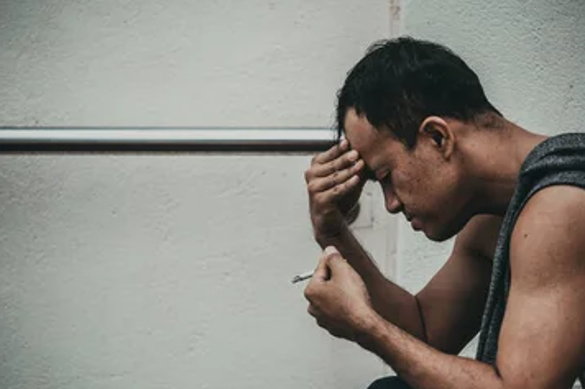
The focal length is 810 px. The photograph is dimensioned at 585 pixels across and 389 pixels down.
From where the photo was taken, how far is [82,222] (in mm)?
1953

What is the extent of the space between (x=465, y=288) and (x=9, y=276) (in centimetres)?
108

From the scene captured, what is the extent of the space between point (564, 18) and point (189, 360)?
1.17m

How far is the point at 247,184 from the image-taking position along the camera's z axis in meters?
1.94

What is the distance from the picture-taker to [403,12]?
5.93 feet

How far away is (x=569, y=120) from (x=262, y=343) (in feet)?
2.90

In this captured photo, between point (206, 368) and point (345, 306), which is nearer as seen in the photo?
point (345, 306)

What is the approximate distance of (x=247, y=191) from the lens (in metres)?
1.94

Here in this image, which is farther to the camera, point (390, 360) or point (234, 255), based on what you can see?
point (234, 255)

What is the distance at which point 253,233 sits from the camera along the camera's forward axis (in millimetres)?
1941

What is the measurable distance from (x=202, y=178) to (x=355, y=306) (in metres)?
0.76

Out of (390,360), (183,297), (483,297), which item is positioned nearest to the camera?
(390,360)

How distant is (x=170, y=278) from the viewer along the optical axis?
6.41 ft

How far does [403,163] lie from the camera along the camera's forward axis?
1.42m

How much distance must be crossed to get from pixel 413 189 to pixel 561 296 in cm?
38

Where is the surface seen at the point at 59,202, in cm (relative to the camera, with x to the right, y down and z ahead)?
(-55, 2, 195)

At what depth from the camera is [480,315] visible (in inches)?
65.6

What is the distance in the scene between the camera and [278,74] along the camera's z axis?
192cm

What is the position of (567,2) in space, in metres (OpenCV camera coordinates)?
(0.61, -0.43, 1.82)

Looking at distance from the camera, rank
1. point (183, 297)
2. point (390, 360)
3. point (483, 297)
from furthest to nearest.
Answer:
1. point (183, 297)
2. point (483, 297)
3. point (390, 360)

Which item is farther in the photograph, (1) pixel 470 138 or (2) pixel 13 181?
(2) pixel 13 181

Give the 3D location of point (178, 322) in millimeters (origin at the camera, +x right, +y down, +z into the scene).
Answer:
(-275, 310, 1961)

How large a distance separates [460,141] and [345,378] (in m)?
0.82
